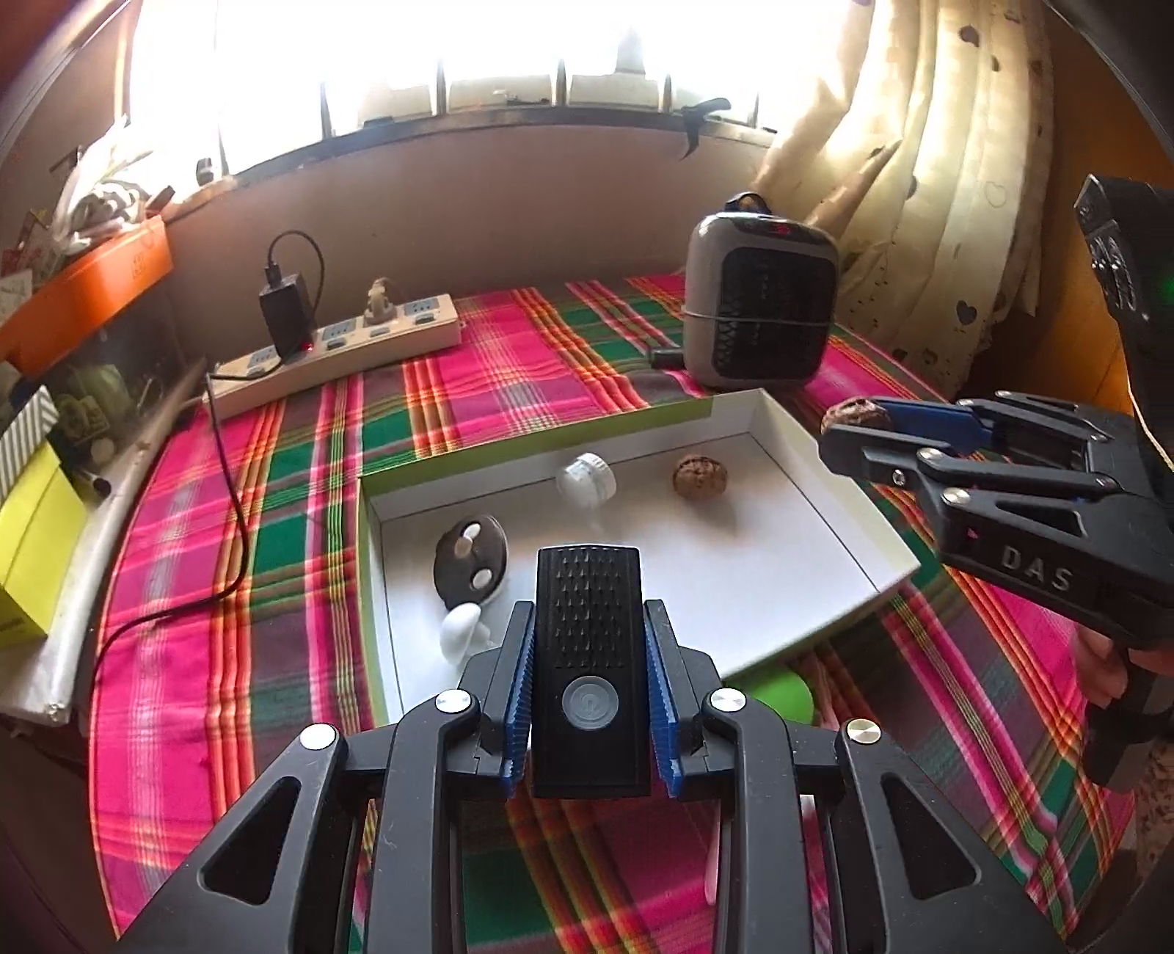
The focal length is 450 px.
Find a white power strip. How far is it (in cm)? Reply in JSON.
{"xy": [425, 326], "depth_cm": 34.6}
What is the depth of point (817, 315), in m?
0.272
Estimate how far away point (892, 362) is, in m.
0.393
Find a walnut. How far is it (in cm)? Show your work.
Position in the image: (698, 478)
Edge pixels: (674, 472), (726, 485)
Size in the image = √((726 - 674)² + (485 - 472)²) = 54 px
Physical size ≈ 2.9 cm
Distance from the camera = focal length · physical size / size in the image = 450 · 2.9 / 54 = 24.2 cm
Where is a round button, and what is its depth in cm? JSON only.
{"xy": [588, 700], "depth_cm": 9.4}
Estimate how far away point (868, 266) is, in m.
0.487
